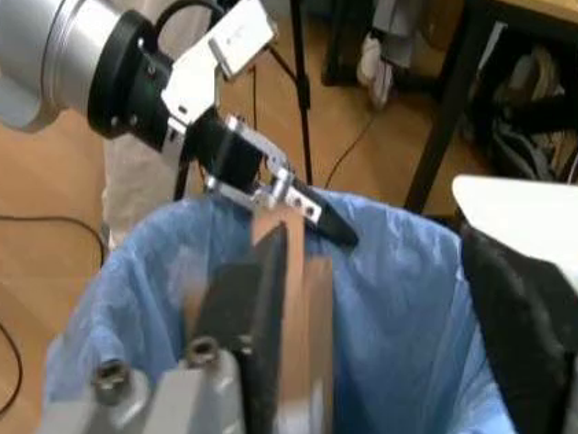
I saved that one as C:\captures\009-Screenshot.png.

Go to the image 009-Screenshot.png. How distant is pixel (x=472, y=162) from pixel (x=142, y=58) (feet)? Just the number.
6.9

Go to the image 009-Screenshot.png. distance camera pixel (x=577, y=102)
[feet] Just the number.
6.7

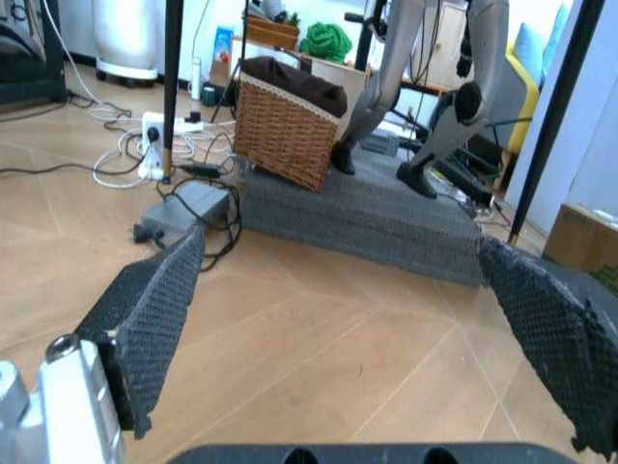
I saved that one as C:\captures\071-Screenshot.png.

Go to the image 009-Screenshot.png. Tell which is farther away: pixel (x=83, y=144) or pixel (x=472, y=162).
pixel (x=472, y=162)

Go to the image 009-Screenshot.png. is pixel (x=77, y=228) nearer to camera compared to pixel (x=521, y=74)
yes

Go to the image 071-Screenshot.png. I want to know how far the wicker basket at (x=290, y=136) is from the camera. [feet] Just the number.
3.0

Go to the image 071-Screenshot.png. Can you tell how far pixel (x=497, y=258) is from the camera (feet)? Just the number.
0.3

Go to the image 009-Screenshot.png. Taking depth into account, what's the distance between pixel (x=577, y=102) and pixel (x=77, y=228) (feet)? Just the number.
7.1

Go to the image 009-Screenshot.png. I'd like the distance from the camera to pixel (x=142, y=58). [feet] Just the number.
1.1

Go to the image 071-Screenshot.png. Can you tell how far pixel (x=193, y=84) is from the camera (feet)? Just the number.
7.4

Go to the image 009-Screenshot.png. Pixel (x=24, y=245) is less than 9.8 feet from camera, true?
yes

